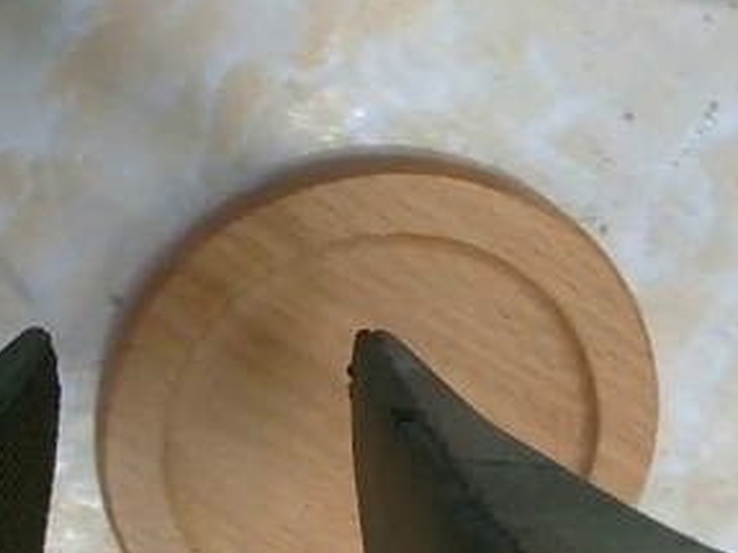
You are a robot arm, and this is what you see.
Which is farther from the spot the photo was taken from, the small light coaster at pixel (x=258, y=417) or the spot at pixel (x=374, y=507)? The small light coaster at pixel (x=258, y=417).
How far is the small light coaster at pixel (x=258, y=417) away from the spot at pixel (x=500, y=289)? Roughly 0.042 m.
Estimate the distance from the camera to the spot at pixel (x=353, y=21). Roughly 0.165 m.
